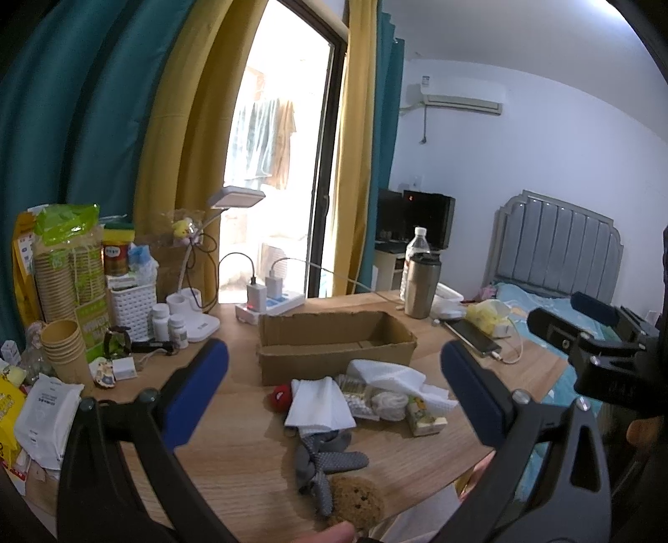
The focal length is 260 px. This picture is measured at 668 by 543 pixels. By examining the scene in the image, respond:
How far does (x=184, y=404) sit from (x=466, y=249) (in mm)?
2434

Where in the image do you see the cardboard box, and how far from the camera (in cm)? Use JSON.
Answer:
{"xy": [334, 338], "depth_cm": 49.8}

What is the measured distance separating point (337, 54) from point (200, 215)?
55.90 inches

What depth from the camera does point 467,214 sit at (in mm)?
2060

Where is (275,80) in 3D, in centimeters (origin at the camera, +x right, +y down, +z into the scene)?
(-44.4, -149.5, 158.3)

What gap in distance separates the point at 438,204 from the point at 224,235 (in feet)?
5.95

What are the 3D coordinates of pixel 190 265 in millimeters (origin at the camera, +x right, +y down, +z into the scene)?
(-326, -11, 525)

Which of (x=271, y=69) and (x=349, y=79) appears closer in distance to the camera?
(x=349, y=79)

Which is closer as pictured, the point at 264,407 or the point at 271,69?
the point at 264,407

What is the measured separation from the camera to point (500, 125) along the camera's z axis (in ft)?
5.58

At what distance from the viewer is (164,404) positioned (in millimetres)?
61

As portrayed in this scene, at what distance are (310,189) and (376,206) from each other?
41.3 cm

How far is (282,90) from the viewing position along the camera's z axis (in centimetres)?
161.2

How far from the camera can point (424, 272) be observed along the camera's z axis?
0.61 meters

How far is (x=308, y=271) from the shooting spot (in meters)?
1.59

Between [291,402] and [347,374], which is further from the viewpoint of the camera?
[347,374]

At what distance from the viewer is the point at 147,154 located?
47.7 centimetres

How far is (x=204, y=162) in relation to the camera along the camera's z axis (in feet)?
1.93
